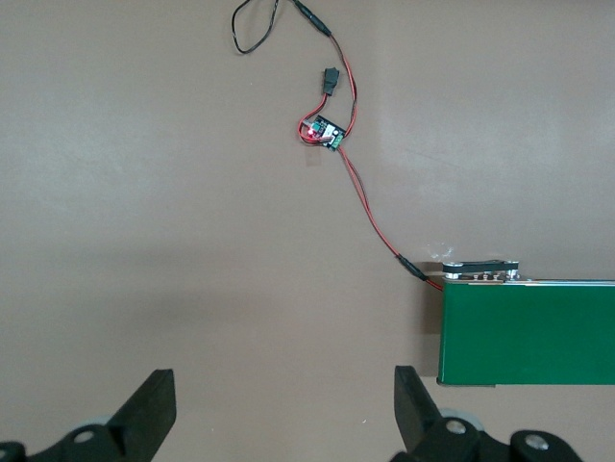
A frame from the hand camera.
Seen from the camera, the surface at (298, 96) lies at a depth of 56 cm.
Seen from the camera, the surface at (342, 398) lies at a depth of 61 cm.
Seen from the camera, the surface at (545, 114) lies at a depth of 57 cm.
